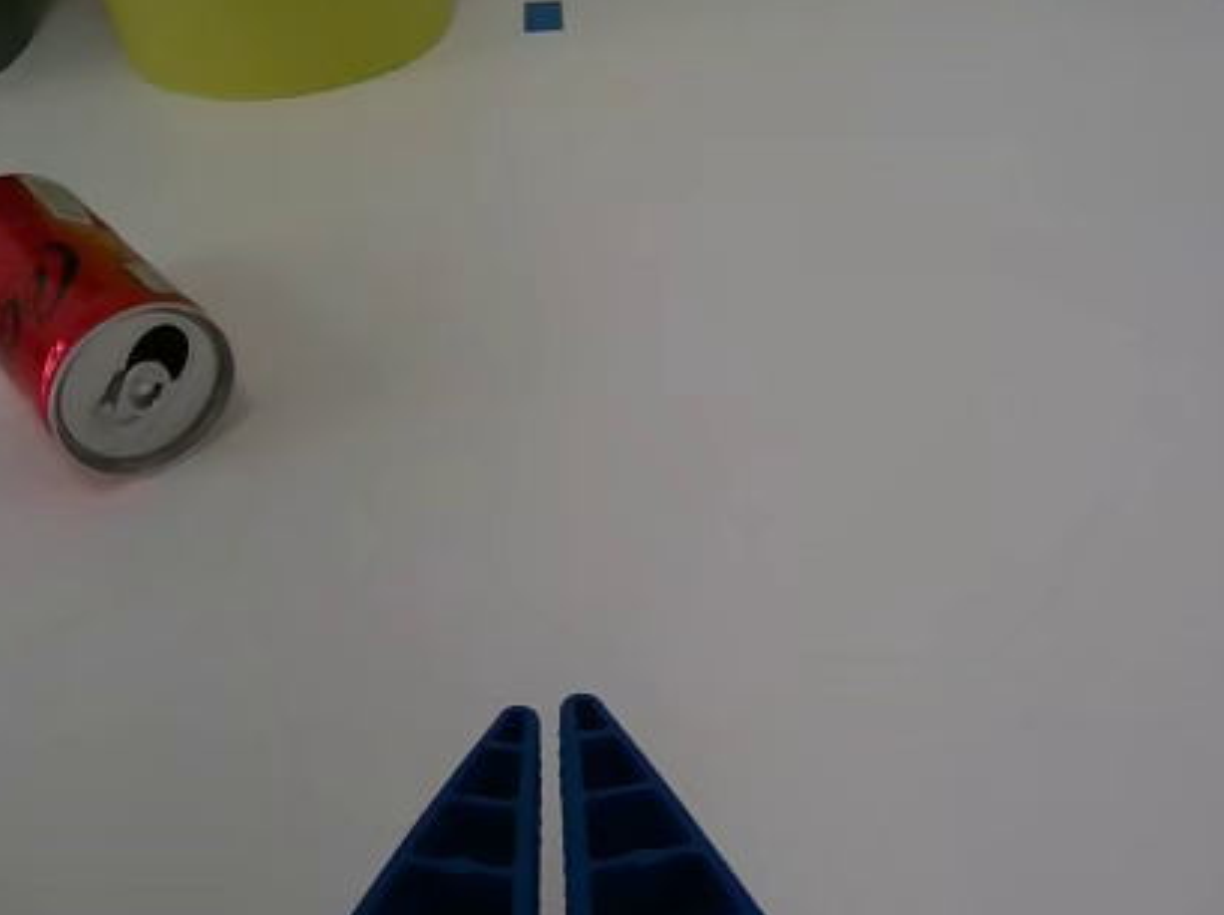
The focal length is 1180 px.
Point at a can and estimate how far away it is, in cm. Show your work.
Pixel: (76, 324)
Endpoints: (13, 382), (138, 257)
Span in pixels = √((138 − 13)² + (382 − 257)²) = 177 px
Actual span ≈ 4.7 cm
Depth = focal length × actual span ÷ span in pixels = 1180 × 4.7 ÷ 177 = 31.3 cm
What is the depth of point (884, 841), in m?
0.236
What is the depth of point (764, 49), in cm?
53.9
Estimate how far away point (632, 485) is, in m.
0.320
